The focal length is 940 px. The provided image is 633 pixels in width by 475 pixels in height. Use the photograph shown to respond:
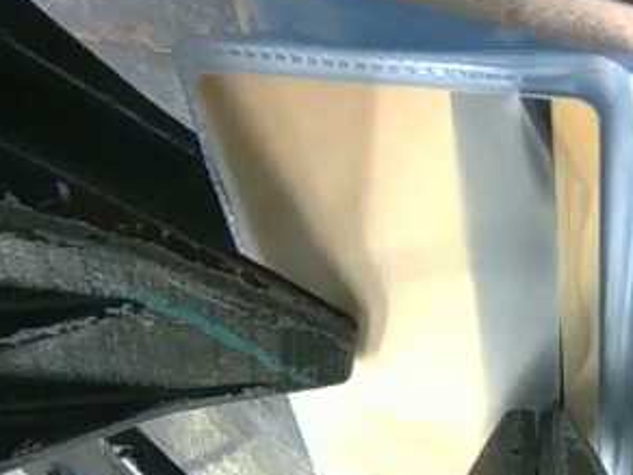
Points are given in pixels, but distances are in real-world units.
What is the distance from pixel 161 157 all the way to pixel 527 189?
0.178 feet

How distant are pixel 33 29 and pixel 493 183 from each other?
0.210 feet

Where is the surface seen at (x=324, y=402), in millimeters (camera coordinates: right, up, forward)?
(2, -29, 168)

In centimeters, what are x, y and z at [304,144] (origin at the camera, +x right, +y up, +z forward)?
(-0.1, 1.3, 13.6)

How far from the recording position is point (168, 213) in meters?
0.148

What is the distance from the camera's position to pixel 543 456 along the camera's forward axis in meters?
0.116

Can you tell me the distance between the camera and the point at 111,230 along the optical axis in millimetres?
127

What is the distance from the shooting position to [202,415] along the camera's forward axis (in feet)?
0.953

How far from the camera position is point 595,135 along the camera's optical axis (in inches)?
4.44

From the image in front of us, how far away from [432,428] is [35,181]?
7.2cm

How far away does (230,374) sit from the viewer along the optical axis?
5.76 inches

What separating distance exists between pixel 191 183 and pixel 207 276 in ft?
0.064

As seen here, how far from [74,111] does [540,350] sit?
0.236 ft

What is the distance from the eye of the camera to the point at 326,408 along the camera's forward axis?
16.9 cm

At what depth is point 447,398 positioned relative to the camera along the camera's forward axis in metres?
0.150

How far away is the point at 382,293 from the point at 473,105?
0.037m

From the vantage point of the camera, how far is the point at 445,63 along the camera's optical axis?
0.119 meters

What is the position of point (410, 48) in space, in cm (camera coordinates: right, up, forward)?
(1.2, 2.4, 12.2)
